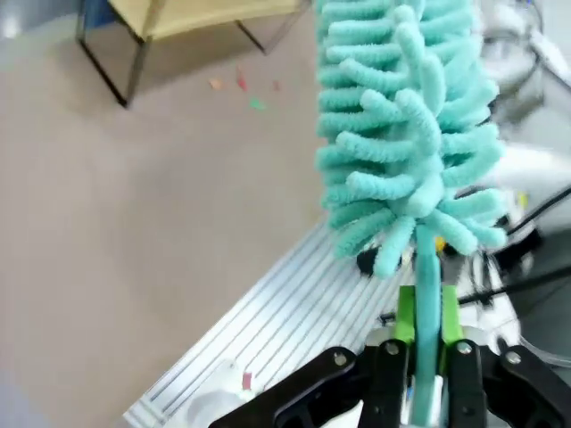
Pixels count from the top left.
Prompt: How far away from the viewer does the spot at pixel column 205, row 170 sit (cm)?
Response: approximately 58.3 cm

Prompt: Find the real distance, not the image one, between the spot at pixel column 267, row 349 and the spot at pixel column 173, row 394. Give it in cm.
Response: approximately 20.8 cm

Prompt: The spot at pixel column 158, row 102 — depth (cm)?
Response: approximately 55.6 cm

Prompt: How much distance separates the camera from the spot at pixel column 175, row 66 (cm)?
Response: approximately 61.5 cm

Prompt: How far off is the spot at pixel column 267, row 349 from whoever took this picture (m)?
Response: approximately 0.590 m

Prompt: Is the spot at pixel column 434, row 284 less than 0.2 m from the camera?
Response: yep

